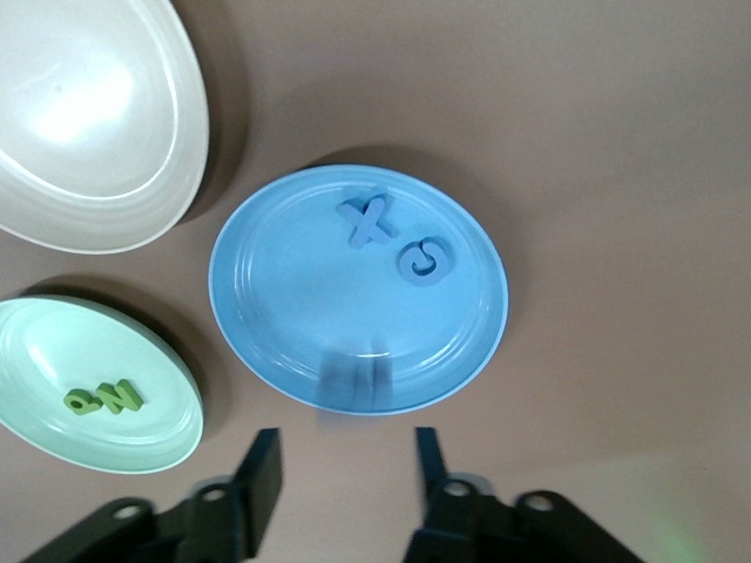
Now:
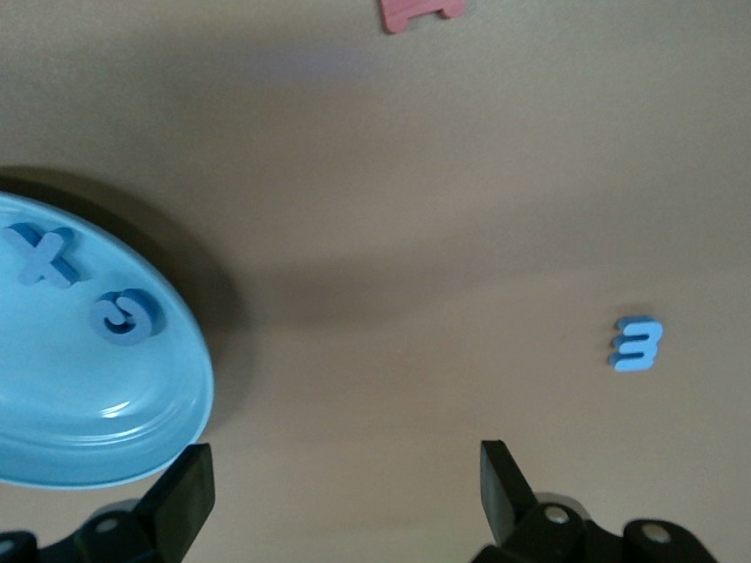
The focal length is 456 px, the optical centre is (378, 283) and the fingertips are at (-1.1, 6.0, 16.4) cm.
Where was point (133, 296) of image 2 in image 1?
[432, 240]
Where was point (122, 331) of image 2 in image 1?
[426, 273]
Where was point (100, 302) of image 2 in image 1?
[409, 249]
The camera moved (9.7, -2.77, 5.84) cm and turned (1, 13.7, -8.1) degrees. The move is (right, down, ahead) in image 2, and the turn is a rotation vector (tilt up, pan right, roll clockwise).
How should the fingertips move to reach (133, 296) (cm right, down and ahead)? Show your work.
Match in image 1: (432, 240)
Lens distortion: small
Without the rotation = (432, 240) rotated by (-1, -13.7, 8.1) degrees = (328, 248)
Parallax in x = 328 - 133 = 195 px
Pixels from centre = 328 - 378 = -50 px
Depth = (focal length * move right - pixels from centre * move ahead) / parallax = (456 * 9.7 - (-50) * 5.84) / 195 = (4423.2 - (-292)) / 195 = 4715.2 / 195 = 24.2 cm
Right of the camera = (x - centre x) * depth / focal length = (133 - 378) * 24.2 / 456 = -13.0 cm
Down from the camera = (y - centre y) * depth / focal length = (296 - 283) * 24.2 / 456 = 0.7 cm
From the fingertips = (right, down, depth) - fingertips = (-13.0, 0.7, 24.2) - (-1.1, 6.0, 16.4) = (-11.9, -5.3, 7.8) cm
Between the fingers? no
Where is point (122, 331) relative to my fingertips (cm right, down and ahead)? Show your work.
Match in image 1: (426, 273)
Lens distortion: small
Without the rotation = (426, 273) rotated by (-1, -13.7, 8.1) degrees = (317, 280)
Parallax in x = 317 - 122 = 195 px
Pixels from centre = 317 - 378 = -61 px
Depth = (focal length * move right - pixels from centre * move ahead) / parallax = (456 * 9.7 - (-61) * 5.84) / 195 = (4423.2 - (-356.24)) / 195 = 4779.44 / 195 = 24.5 cm
Right of the camera = (x - centre x) * depth / focal length = (122 - 378) * 24.5 / 456 = -13.8 cm
Down from the camera = (y - centre y) * depth / focal length = (331 - 283) * 24.5 / 456 = 2.6 cm
From the fingertips = (right, down, depth) - fingertips = (-13.8, 2.6, 24.5) - (-1.1, 6.0, 16.4) = (-12.7, -3.4, 8.1) cm
Between the fingers? no
